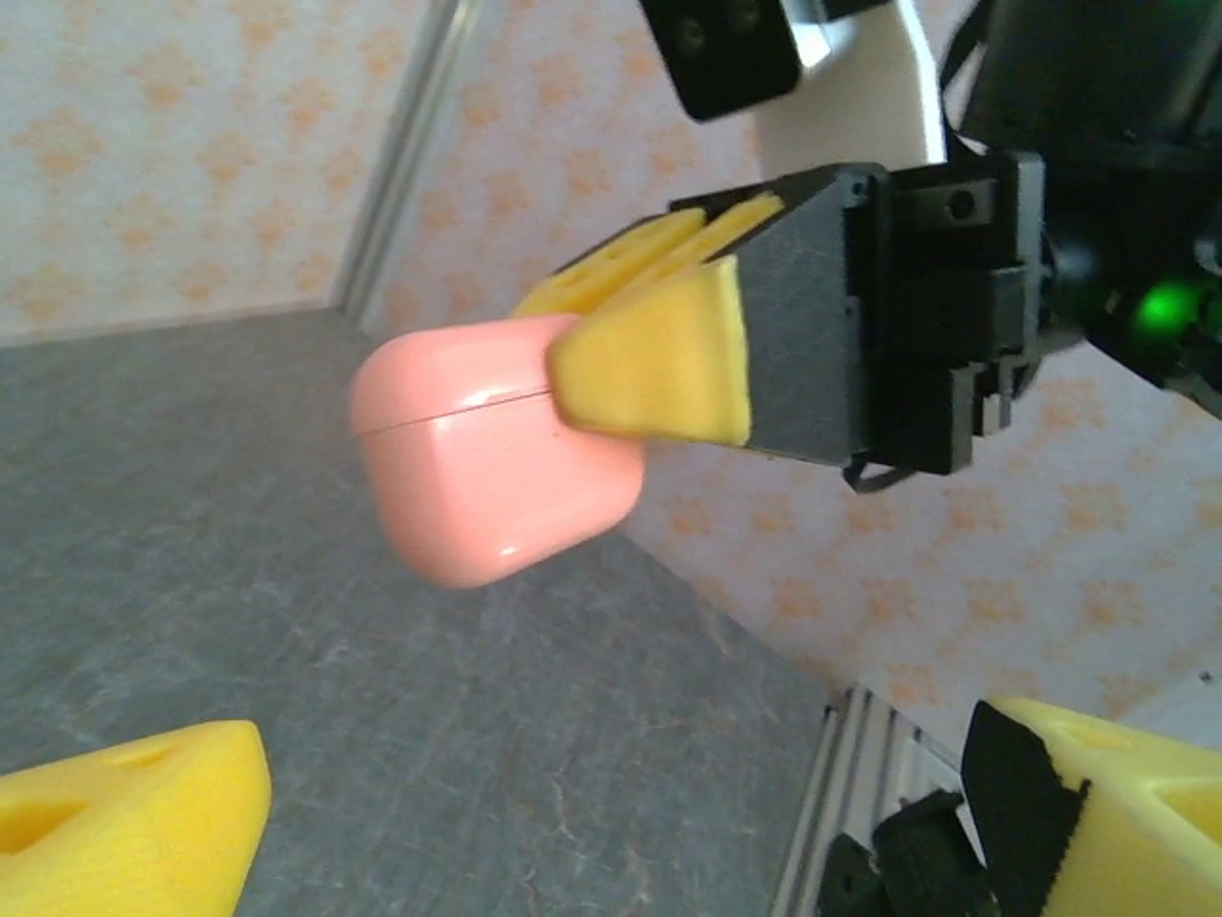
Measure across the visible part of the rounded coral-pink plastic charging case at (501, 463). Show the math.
True size ≈ 4.3 cm
Edge pixels: (440, 328), (544, 556)
Size in the image = sqrt((544 - 440)^2 + (556 - 328)^2) = 251 px
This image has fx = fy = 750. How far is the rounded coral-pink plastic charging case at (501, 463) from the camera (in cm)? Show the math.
Depth = focal length * true size / size in the image = 750 * 4.3 / 251 = 12.8 cm
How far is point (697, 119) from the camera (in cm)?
19.2
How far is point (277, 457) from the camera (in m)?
0.634
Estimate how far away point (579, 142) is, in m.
0.758
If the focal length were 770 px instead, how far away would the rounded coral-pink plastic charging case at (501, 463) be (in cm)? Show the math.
Depth = focal length * true size / size in the image = 770 * 4.3 / 251 = 13.2 cm
